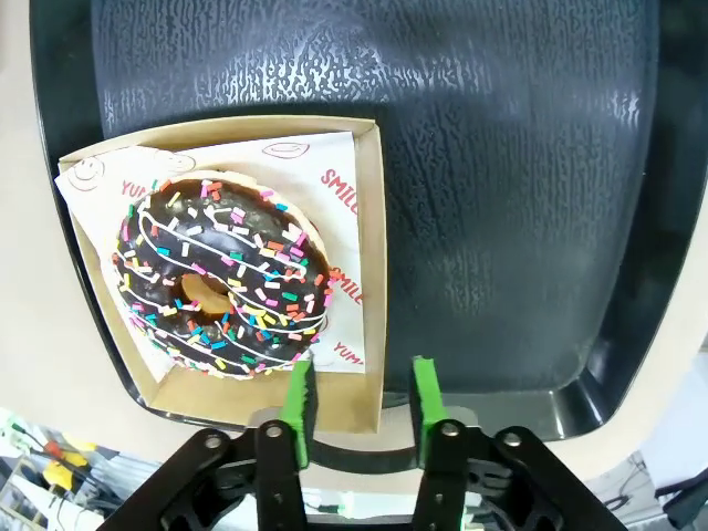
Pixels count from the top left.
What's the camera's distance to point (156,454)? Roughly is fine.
Around 29 centimeters
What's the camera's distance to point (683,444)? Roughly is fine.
Around 93 centimeters
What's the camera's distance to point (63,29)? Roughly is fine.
Around 12 centimeters
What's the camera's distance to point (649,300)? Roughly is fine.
Around 15 centimeters
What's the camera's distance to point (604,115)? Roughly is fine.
Around 13 centimeters
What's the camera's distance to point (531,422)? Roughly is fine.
Around 21 centimeters
